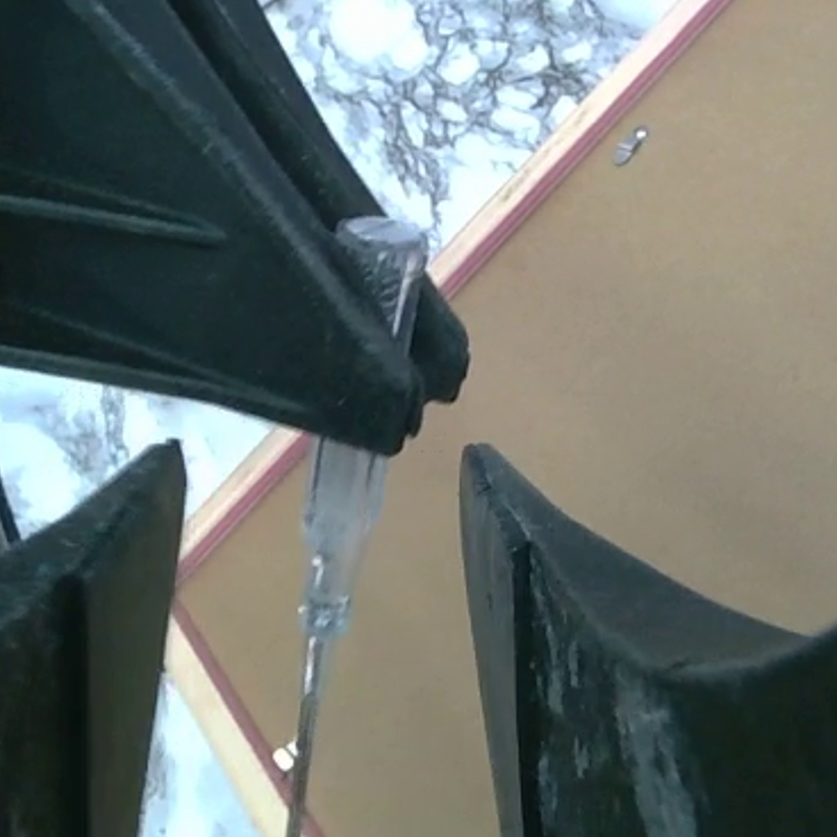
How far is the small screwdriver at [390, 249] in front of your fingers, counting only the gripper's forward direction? 0.6 centimetres ahead.
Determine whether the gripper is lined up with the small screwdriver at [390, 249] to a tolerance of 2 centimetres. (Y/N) N
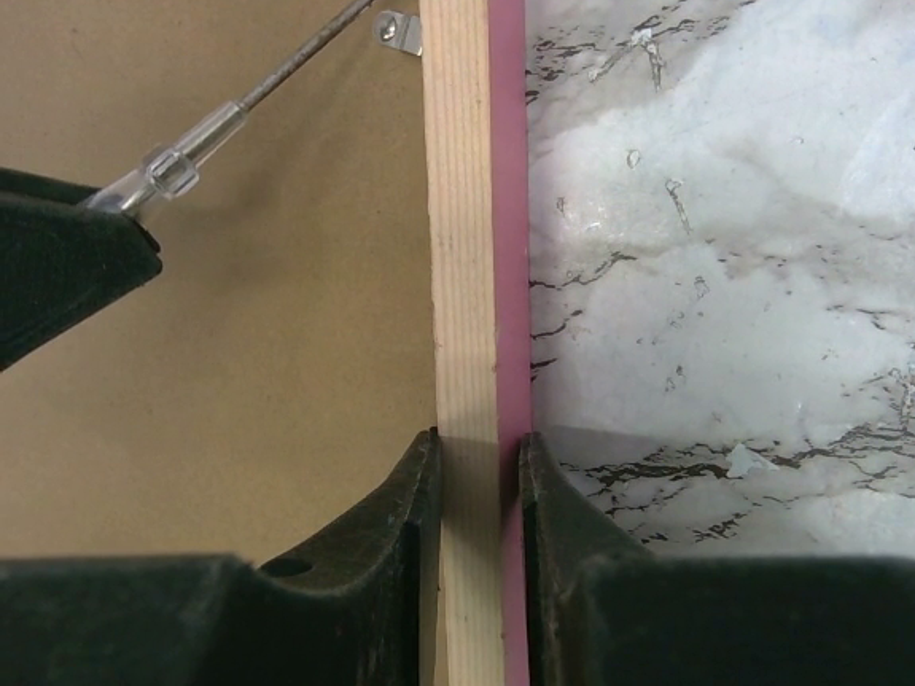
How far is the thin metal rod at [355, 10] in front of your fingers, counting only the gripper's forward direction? 7.3 centimetres ahead.
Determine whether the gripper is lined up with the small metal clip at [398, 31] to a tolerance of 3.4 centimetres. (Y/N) N
